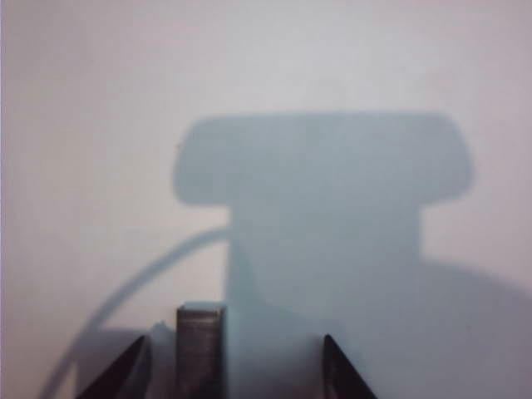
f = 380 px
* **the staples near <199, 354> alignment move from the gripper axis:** left by 0.009 metres and down by 0.002 metres
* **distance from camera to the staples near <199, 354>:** 0.096 metres
